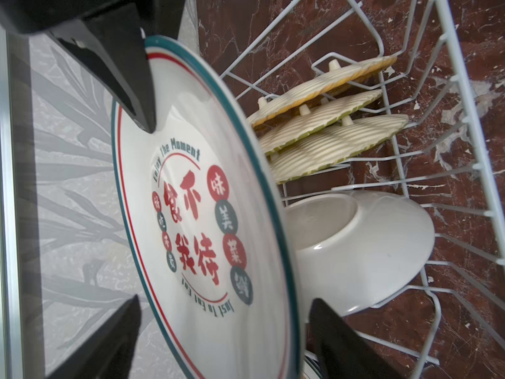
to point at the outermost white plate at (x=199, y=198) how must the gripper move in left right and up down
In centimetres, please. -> Correction is 1.5 cm left and 2.8 cm up.
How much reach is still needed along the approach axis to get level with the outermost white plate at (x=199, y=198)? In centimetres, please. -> 4.6 cm in the pointing direction.
